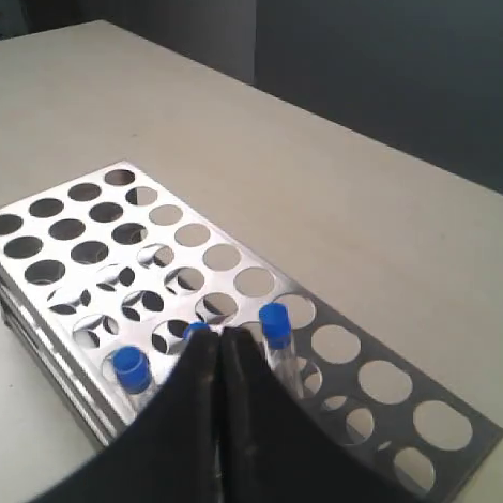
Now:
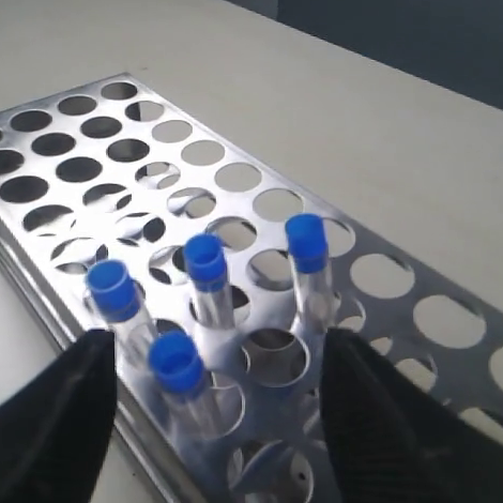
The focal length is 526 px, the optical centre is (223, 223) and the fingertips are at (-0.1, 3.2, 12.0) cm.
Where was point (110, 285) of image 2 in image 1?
[131, 367]
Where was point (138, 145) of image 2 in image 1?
[138, 228]
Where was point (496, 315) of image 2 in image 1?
[420, 376]
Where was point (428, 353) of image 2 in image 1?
[367, 407]
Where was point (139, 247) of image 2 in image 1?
[142, 322]
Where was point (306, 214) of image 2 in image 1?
[275, 302]
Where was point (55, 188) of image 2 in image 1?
[71, 271]
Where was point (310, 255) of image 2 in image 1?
[279, 336]
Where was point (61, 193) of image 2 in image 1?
[77, 275]
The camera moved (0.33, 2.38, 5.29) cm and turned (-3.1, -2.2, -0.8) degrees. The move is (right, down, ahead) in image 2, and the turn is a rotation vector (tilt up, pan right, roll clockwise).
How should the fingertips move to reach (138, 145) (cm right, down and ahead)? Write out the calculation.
In image 1: (138, 228)
Lens distortion: small
Corrected for the turn = (138, 228) rotated by (3.1, 2.2, 0.8) degrees = (159, 199)
Shift in y = 199 - 145 = 54 px
Pixels from centre = 199 - 223 = -24 px
Depth = (focal length * move down - pixels from centre * move ahead) / shift = (526 * 2.38 - (-24) * 5.29) / 54 = (1251.88 - (-126.96)) / 54 = 1378.84 / 54 = 25.5 cm
Right of the camera = (x - centre x) * depth / focal length = (138 - 223) * 25.5 / 526 = -4.1 cm
Down from the camera = (y - centre y) * depth / focal length = (145 - 223) * 25.5 / 526 = -3.8 cm
From the fingertips = (right, down, depth) - fingertips = (-4.1, -3.8, 25.5) - (-0.1, 3.2, 12.0) = (-4.0, -7.0, 13.5) cm
Between the fingers? no
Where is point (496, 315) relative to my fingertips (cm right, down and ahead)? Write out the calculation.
In image 1: (420, 376)
Lens distortion: small
Corrected for the turn = (420, 376) rotated by (3.1, 2.2, 0.8) degrees = (438, 350)
Shift in x = 438 - 496 = -58 px
Pixels from centre = 438 - 223 = 215 px
Depth = (focal length * move right - pixels from centre * move ahead) / shift = (526 * 0.33 - 215 * 5.29) / (-58) = (173.58 - 1137.35) / (-58) = -963.77 / (-58) = 16.6 cm
Right of the camera = (x - centre x) * depth / focal length = (496 - 223) * 16.6 / 526 = 8.6 cm
Down from the camera = (y - centre y) * depth / focal length = (315 - 223) * 16.6 / 526 = 2.9 cm
From the fingertips = (right, down, depth) - fingertips = (8.6, 2.9, 16.6) - (-0.1, 3.2, 12.0) = (8.7, -0.3, 4.6) cm
Between the fingers? no
